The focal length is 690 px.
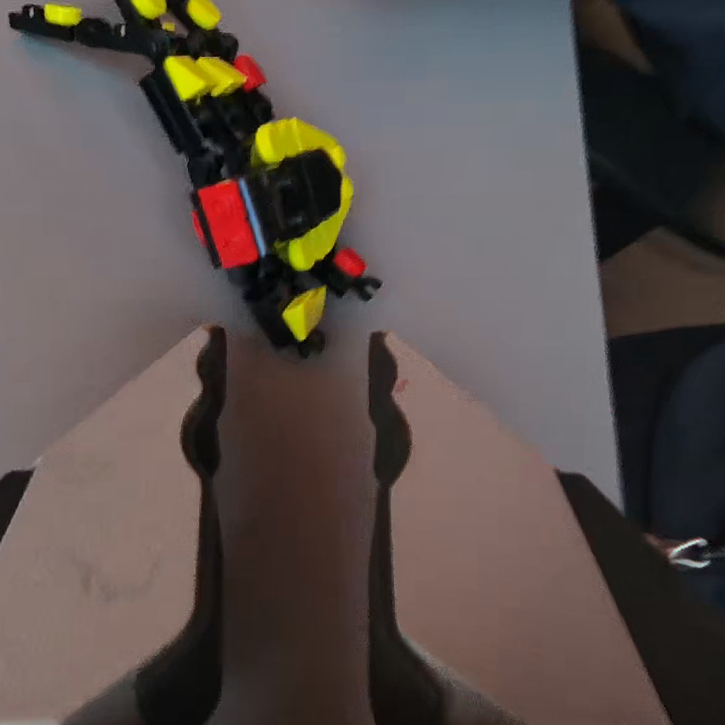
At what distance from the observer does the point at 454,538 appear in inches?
3.31

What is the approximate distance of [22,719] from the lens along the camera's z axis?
60 mm

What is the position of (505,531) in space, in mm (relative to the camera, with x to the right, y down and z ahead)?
(17, 21, 85)

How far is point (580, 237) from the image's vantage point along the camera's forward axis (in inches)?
10.70

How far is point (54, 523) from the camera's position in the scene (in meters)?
0.08

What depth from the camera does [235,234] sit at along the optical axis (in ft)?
0.45

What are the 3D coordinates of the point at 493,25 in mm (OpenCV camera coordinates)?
(51, -133, 287)

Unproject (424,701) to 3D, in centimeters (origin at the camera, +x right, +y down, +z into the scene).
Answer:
(0.6, 3.5, 6.9)

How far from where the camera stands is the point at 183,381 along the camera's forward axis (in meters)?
0.11

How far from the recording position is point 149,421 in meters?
0.10

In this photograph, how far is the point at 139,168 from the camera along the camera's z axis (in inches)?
6.62

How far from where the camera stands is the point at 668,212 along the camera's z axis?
0.43m
